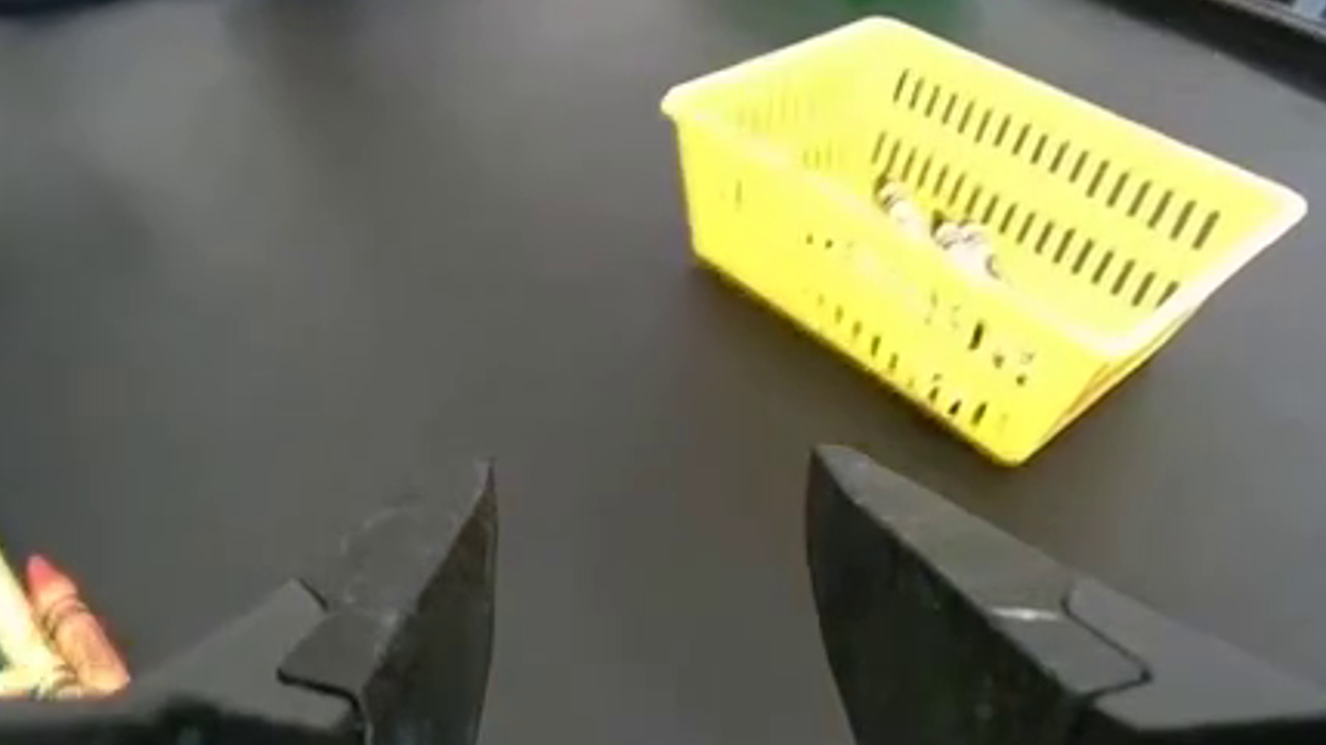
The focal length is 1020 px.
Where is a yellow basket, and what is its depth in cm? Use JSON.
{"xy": [1123, 221], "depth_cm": 31.8}
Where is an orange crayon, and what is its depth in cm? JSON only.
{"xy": [81, 641], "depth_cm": 21.6}
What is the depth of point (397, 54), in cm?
46.3
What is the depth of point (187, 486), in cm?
26.2
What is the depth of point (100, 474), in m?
0.27
